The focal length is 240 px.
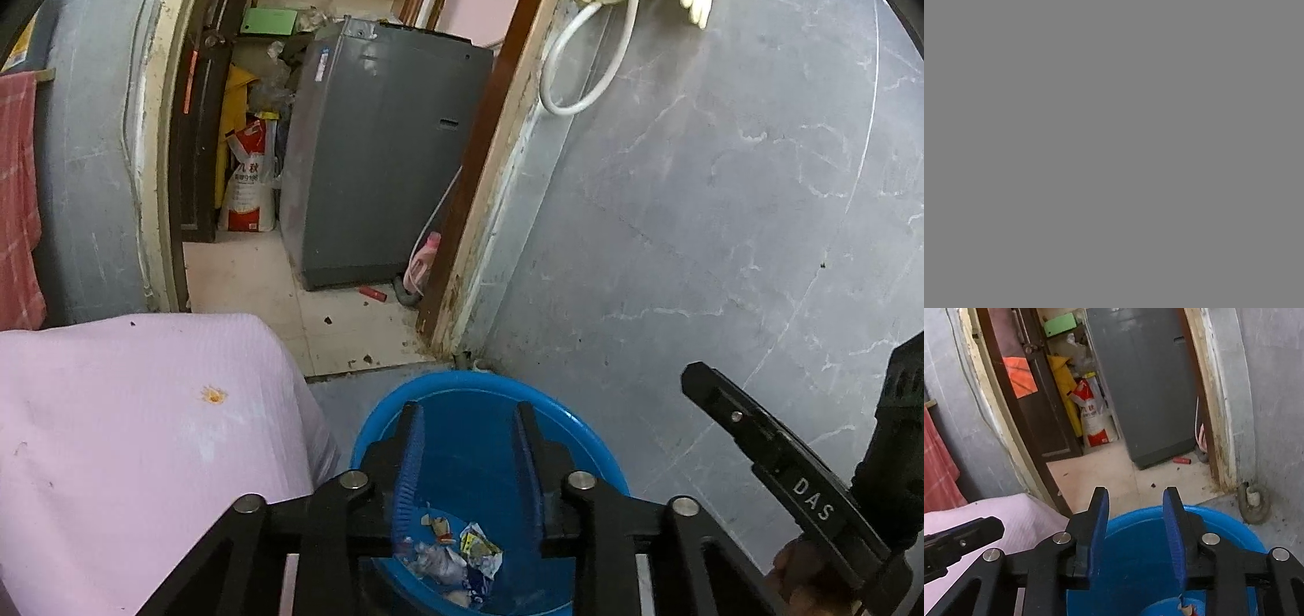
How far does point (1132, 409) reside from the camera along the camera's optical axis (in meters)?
1.071

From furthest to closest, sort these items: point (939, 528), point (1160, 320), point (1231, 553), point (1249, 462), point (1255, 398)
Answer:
point (1160, 320) → point (1249, 462) → point (1255, 398) → point (939, 528) → point (1231, 553)

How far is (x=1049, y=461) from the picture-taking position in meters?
1.685

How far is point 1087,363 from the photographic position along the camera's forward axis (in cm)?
155.0

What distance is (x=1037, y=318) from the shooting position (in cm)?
133.8

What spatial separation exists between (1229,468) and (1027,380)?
1.280 metres

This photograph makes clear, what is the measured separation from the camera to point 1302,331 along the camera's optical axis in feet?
1.031

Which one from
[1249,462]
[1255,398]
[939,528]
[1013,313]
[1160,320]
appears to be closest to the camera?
[939,528]

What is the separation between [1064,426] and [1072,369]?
427mm

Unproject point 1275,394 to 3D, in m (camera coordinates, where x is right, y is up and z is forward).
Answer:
(0.447, 0.177, 0.523)

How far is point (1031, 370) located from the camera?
1.366 meters

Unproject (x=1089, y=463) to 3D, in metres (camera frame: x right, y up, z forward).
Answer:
(-0.157, -0.012, 1.517)

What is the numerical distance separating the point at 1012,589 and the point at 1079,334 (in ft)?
5.394

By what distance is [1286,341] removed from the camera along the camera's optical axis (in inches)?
15.13

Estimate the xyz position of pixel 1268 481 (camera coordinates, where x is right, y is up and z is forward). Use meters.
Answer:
(0.552, -0.089, 0.718)

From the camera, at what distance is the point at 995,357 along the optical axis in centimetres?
69.0

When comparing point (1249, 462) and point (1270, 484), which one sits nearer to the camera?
point (1270, 484)

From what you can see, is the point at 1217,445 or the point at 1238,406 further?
the point at 1217,445

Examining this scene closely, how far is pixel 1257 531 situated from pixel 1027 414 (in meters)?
1.463

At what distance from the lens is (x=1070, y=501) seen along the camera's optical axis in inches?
48.37

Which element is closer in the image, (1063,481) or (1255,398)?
(1255,398)

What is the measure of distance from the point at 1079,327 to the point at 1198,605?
1.666m

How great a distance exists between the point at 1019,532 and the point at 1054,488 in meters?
0.675
